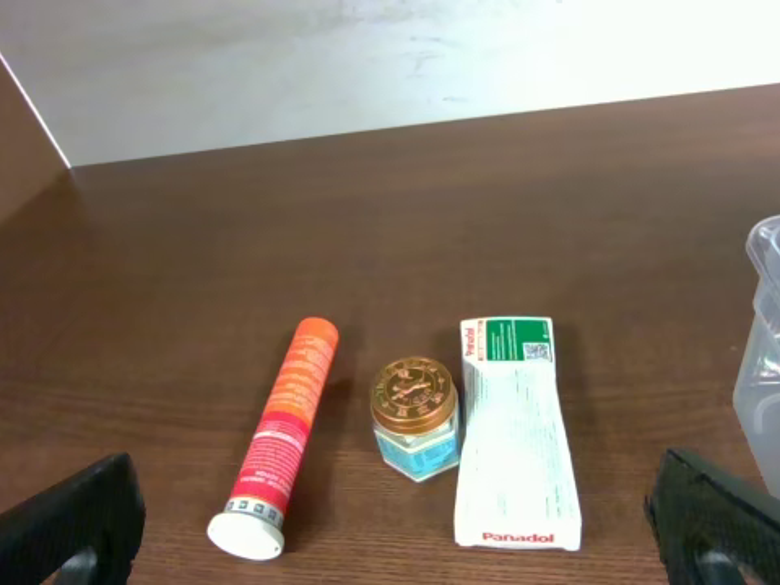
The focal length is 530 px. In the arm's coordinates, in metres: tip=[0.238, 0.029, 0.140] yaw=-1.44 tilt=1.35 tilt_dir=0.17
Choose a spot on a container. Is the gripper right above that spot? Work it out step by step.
Container: at (411, 390)
Spot straight below the gripper: below the image
Gap right in the image: about -0.011 m
Gap up in the image: about 0.107 m
Image right, in the arm's axes = (cos(yaw), sin(yaw)) = (cos(-1.44), sin(-1.44)) = (0.130, -0.991)
Image up, in the arm's axes = (-sin(yaw), cos(yaw)) = (0.991, 0.130)
Move = gap right * image right + gap up * image up = -0.011 * (0.130, -0.991) + 0.107 * (0.991, 0.130) = (0.105, 0.025) m
Target = tip + move = (0.238, 0.029) + (0.105, 0.025) = (0.343, 0.054) m
Distance to move = sqrt(0.105^2 + 0.025^2) = 0.108 m
Lined up (within 0.02 m)? 0.108 >= 0.02, so no
